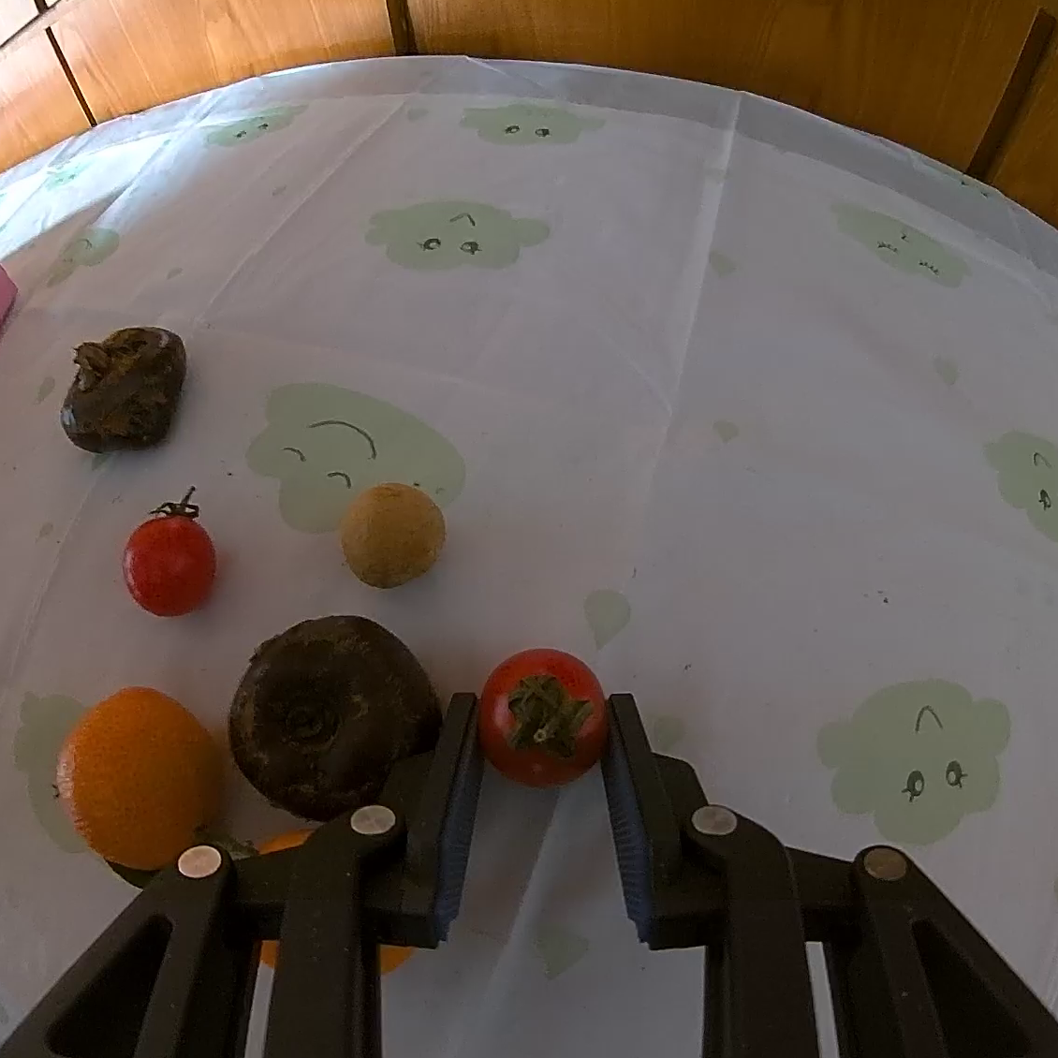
Q1. What width must the gripper clear to close on the small red tomato at (540, 716)?
A1. I'd estimate 1.0 inches.

Q2. Could you tell me how far apart the beige fruit at (389, 526) and the dark wrinkled fruit at (331, 704) really are?
A2. approx 1.6 inches

Q3. 1.8 inches wide hole, the beige fruit at (389, 526) pass or not
A3. Yes

Q4. how far away is the small red tomato at (540, 716) from the camera in this shot
A4. Maybe 4.0 inches.

Q5. What distance separates the dark wrinkled fruit at (331, 704) from the camera?
A5. It's 4.1 inches away.

